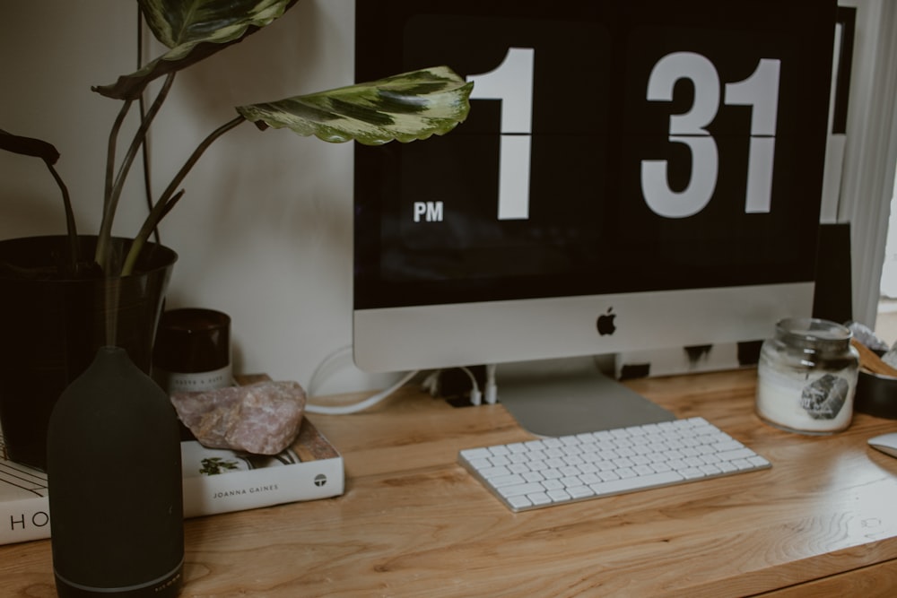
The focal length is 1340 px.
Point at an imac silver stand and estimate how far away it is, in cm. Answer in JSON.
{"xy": [571, 398], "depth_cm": 145.8}
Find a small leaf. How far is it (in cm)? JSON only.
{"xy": [373, 109], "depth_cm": 109.4}
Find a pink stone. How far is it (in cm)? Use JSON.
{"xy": [244, 416], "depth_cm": 120.3}
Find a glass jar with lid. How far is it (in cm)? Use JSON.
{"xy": [807, 377], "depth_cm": 136.4}
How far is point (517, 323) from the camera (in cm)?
134.6
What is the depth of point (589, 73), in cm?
132.9
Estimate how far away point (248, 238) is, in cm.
139.9
